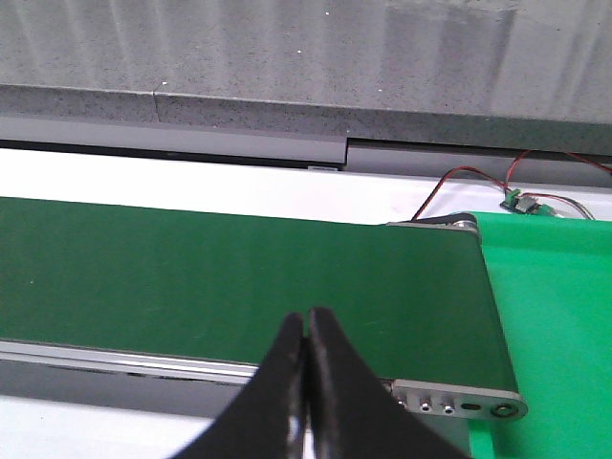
Is pixel column 529, row 345 or pixel column 516, row 232 the nearer one?
=> Going with pixel column 529, row 345.
Is pixel column 412, row 113 or pixel column 177, row 405 the nearer one?
=> Going with pixel column 177, row 405.
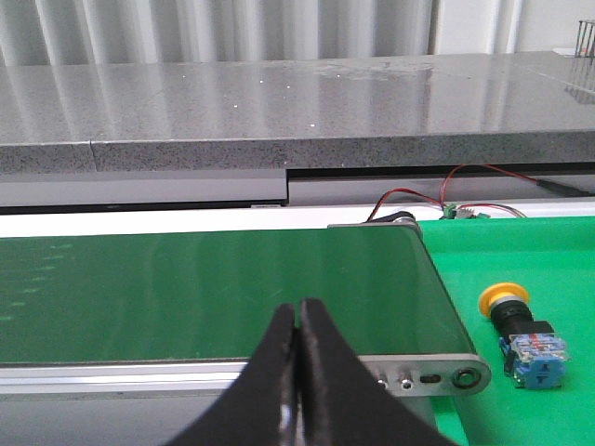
Is pixel column 403, row 294 or pixel column 323, row 24 the nearer one?
=> Going with pixel column 403, row 294.
Is pixel column 326, row 124 or pixel column 112, row 289 the nearer one?
=> Going with pixel column 112, row 289.
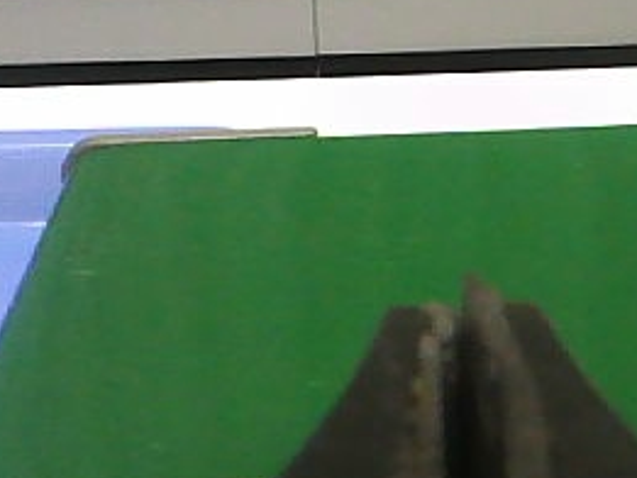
Is pixel column 45, row 364 or pixel column 408, row 398 the nearer one?
=> Going with pixel column 408, row 398.
Is pixel column 272, row 437 or pixel column 255, row 71 the nearer one?
=> Going with pixel column 272, row 437.
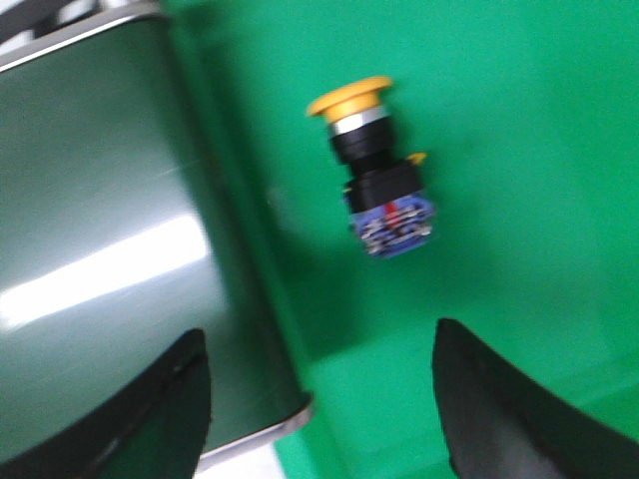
Is pixel column 269, row 318 or pixel column 369, row 42 the nearer one?
=> Going with pixel column 269, row 318.
Is pixel column 61, row 295 or pixel column 499, row 54 the nearer one?
=> Going with pixel column 61, row 295.
